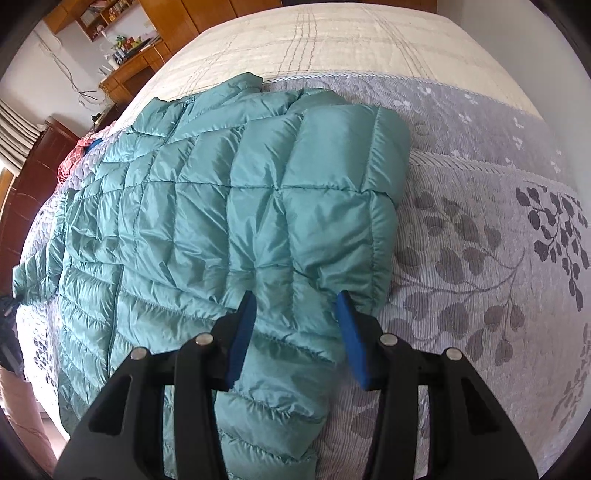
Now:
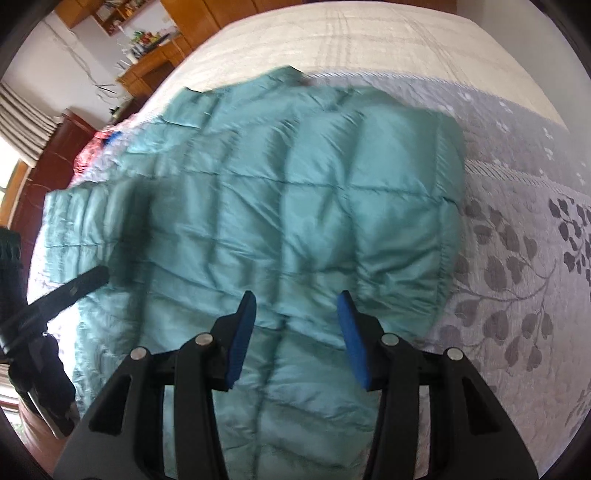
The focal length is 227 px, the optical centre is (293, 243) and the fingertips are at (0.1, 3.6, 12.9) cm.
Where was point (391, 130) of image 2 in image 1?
[324, 129]
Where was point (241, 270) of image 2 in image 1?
[193, 269]
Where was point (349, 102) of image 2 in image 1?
[297, 104]
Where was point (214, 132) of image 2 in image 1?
[176, 141]
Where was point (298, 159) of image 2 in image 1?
[239, 164]
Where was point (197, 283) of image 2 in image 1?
[158, 282]
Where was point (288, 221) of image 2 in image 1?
[231, 223]
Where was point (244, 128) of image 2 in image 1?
[199, 137]
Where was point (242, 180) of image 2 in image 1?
[193, 187]
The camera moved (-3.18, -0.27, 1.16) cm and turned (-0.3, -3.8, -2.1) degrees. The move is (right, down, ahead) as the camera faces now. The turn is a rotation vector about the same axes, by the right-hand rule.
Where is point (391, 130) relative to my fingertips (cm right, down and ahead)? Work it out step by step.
Same point in image 1: (324, 129)
Lens distortion: too large to triangulate
Depth ~ 15.7 cm
Right of the camera ~ 8.1 cm
Down from the camera ~ -9.3 cm
Offset = (right, down, depth) - fingertips = (8.1, -9.3, 15.7) - (0.1, 3.6, 12.9) = (8.0, -12.9, 2.8) cm
Between the fingers? no
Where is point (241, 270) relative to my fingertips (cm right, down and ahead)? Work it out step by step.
Same point in image 1: (193, 269)
Lens distortion: too large to triangulate
Depth ~ 15.6 cm
Right of the camera = (x - centre x) * depth / focal length = (241 - 293) * 15.6 / 227 = -3.6 cm
Down from the camera = (y - centre y) * depth / focal length = (270 - 243) * 15.6 / 227 = 1.9 cm
Offset = (right, down, depth) - fingertips = (-3.6, 1.9, 15.6) - (0.1, 3.6, 12.9) = (-3.7, -1.7, 2.7) cm
Between the fingers? no
